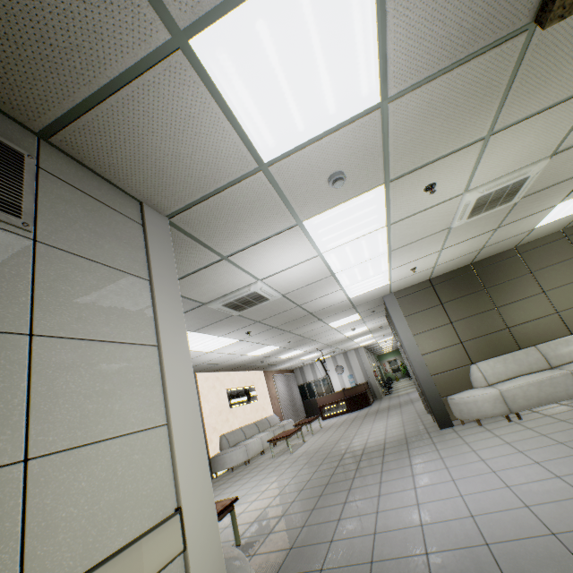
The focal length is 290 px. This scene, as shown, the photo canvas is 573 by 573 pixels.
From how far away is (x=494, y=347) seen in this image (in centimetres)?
647

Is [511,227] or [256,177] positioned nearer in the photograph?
[256,177]

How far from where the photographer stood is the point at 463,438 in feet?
17.5

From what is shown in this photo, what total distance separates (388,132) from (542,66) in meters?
1.20

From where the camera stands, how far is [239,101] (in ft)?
5.85

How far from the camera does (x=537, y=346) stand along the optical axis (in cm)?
613

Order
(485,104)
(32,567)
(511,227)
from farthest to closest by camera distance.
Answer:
(511,227), (485,104), (32,567)

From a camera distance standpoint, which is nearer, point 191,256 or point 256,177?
point 256,177

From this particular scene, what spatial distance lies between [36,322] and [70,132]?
44.8 inches

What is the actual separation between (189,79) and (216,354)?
762cm

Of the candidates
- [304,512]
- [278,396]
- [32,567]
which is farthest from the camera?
[278,396]

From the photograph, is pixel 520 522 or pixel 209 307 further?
pixel 209 307

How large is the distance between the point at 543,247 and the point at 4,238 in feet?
29.6

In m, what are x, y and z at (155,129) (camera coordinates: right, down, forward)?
(-0.82, -0.98, 1.79)

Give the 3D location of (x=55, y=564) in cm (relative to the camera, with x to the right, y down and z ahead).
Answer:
(-83, 100, 103)

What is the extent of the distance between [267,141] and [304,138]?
30cm

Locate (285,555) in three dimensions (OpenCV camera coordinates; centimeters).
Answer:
(-2, 301, 321)

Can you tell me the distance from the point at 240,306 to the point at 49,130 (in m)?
3.64

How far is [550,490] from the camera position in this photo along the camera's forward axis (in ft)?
9.47

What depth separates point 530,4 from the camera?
5.74ft

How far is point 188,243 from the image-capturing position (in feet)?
9.82

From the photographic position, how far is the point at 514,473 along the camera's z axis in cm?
345

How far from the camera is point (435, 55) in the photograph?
1869 mm
